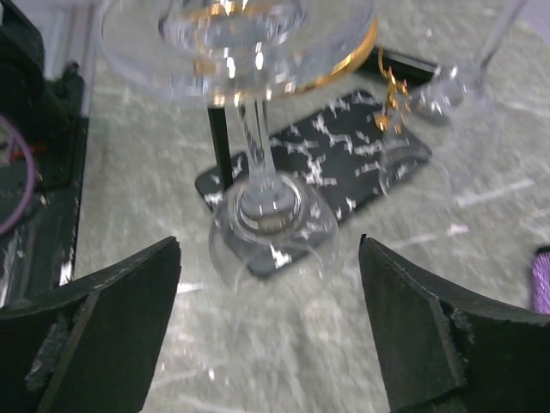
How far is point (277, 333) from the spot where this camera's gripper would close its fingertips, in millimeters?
204

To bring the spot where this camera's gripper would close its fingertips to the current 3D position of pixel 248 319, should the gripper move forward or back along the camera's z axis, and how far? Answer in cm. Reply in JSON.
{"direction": "forward", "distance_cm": 18.2}

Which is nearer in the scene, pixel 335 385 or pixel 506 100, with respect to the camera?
pixel 335 385

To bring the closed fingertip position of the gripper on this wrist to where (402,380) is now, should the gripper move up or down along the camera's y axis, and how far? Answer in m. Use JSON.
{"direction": "down", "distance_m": 0.032}

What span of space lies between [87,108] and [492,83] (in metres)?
0.588

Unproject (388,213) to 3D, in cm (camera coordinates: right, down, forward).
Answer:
(12.3, 1.0, 38.6)

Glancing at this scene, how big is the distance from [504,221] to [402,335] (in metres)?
0.357

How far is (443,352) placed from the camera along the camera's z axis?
7.1cm

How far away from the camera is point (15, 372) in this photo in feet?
0.198

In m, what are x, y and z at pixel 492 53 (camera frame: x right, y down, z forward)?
(0.322, -0.229, 0.509)

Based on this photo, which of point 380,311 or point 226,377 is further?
point 226,377

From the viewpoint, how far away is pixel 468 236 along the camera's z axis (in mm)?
370

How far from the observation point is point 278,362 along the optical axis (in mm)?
311

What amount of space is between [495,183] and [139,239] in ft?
1.382

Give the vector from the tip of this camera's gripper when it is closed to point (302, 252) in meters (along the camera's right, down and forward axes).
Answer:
(0.027, 0.031, 0.199)

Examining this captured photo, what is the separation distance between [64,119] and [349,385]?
0.460 m

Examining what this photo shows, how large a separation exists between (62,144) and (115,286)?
428 millimetres

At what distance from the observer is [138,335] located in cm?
10.8

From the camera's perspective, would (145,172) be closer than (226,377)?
No

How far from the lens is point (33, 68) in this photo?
0.360 metres

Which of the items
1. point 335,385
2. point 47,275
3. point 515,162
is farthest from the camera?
point 515,162

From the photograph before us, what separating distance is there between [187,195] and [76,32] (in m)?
0.399

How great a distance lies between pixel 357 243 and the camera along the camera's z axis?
369 mm

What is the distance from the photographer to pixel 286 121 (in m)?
0.458

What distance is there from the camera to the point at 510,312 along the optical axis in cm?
6.9

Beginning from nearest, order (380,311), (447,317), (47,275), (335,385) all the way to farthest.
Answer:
(447,317) < (380,311) < (335,385) < (47,275)

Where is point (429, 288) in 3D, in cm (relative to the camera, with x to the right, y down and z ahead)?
(3.9, 2.2, 8.9)
